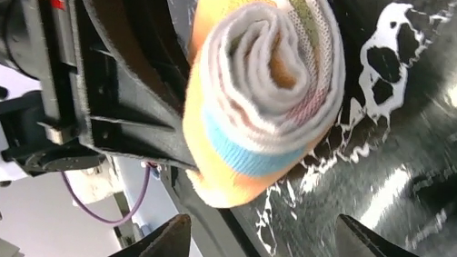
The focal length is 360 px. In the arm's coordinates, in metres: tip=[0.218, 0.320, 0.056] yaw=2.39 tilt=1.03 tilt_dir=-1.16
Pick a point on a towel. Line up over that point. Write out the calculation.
Towel: pixel (265, 90)
Spot straight below the gripper: (346, 187)
Gap right in the image ≈ -0.006 m
Gap up in the image ≈ 0.053 m
Image right, in the arm's axes = (cos(yaw), sin(yaw)) = (cos(2.39), sin(2.39)) = (-0.731, 0.683)
Image up, in the arm's axes = (-sin(yaw), cos(yaw)) = (-0.683, -0.731)
Move = gap right × image right + gap up × image up = -0.006 × (-0.731, 0.683) + 0.053 × (-0.683, -0.731) = (-0.032, -0.043) m
Goal = tip + move = (0.218, 0.320) + (-0.032, -0.043) = (0.186, 0.277) m
Distance to move = √((-0.032)² + (-0.043)²) = 0.054 m
Already lined up (within 0.02 m)? 0.054 ≥ 0.02, so no
